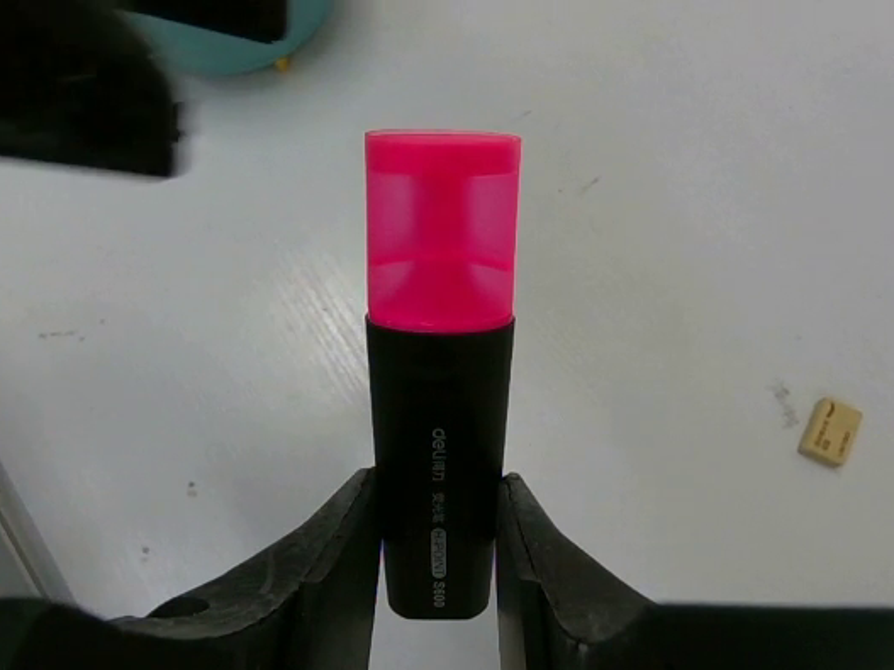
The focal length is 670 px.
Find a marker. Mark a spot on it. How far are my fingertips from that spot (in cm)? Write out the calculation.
Where the fingertips would meet: at (438, 488), depth ≈ 14.9 cm
Marker: at (440, 187), depth ≈ 10.7 cm
Ahead = object depth − fingertip depth = 10.7 − 14.9 = -4.2 cm
Right of the fingertips ≈ 0.2 cm
Down from the fingertips ≈ -5.4 cm
Distance = √(ahead² + right² + down²) = √((-4.2)² + 0.2² + (-5.4)²) = 6.8 cm
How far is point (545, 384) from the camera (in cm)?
38.2
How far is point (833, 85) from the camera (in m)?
0.43
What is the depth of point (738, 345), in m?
0.39
